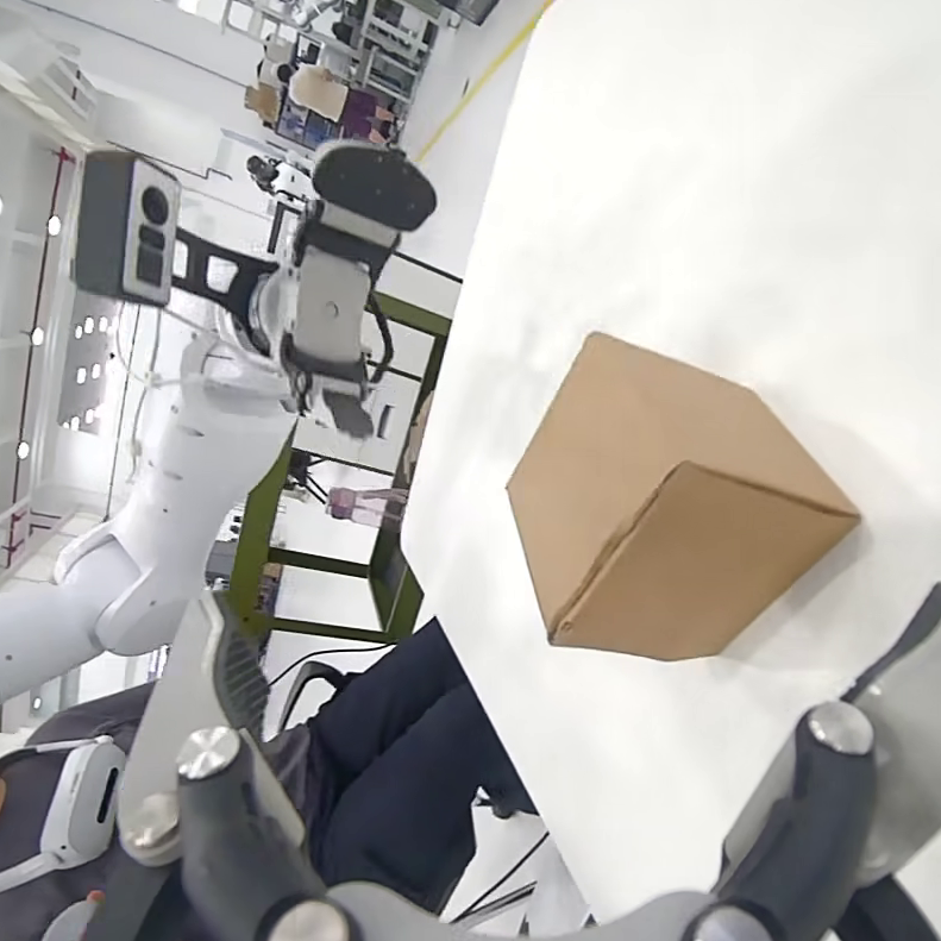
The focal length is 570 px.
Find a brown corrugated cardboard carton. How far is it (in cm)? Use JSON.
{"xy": [665, 503], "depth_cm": 16.2}
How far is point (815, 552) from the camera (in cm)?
19.5
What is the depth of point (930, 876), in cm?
15.1
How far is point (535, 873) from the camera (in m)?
0.806
